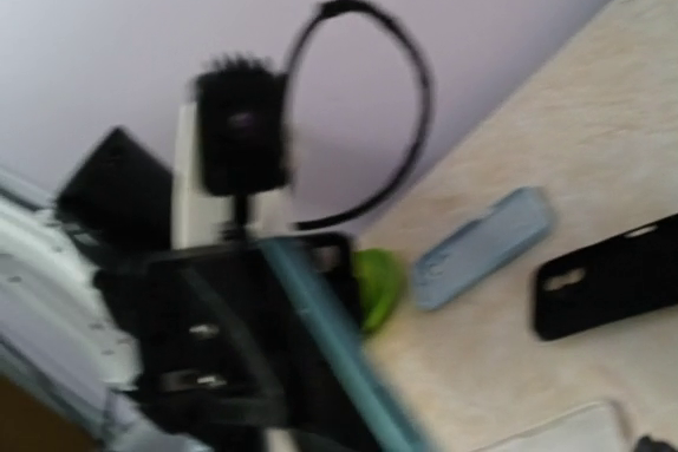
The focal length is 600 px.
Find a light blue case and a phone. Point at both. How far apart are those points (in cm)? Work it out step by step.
Light blue case: pixel (513, 224), depth ≈ 57.7 cm
Phone: pixel (657, 266), depth ≈ 41.9 cm
Gap across the image ≈ 7.6 cm
Depth gap = 57.7 - 41.9 = 15.8 cm
Distance = √(gap across the image² + depth gap²) = √(7.6² + 15.8²) = 17.5 cm
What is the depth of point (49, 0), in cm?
64.4
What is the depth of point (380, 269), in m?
0.67
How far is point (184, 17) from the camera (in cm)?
69.3
